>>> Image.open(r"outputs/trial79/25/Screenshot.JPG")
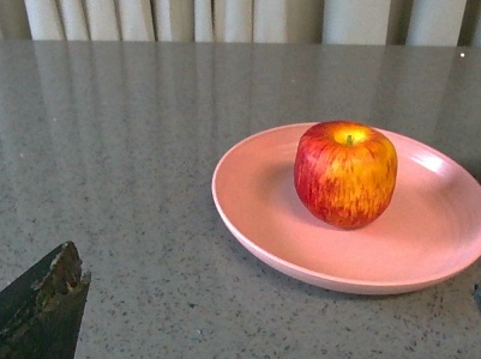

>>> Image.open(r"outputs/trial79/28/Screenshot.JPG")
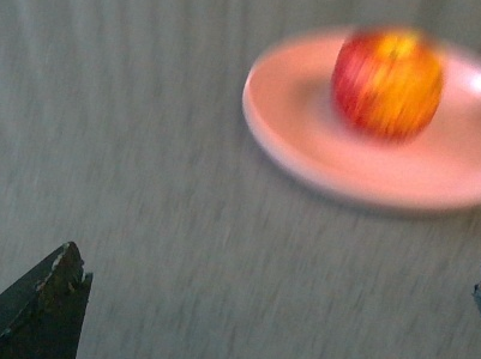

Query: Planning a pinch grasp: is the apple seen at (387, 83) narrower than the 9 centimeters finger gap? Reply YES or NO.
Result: YES.
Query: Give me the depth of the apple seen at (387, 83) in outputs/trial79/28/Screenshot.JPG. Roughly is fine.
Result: 29 centimeters.
